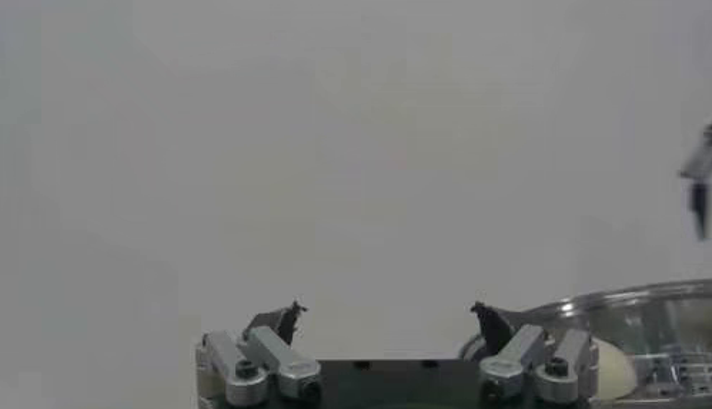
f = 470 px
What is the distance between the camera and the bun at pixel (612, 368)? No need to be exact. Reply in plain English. I'd say 434 millimetres.
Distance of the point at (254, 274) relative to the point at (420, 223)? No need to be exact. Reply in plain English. Close to 250 millimetres.
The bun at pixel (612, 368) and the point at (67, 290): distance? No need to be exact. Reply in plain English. It comes to 707 millimetres.
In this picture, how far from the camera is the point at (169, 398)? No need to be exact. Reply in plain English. Roughly 695 millimetres.
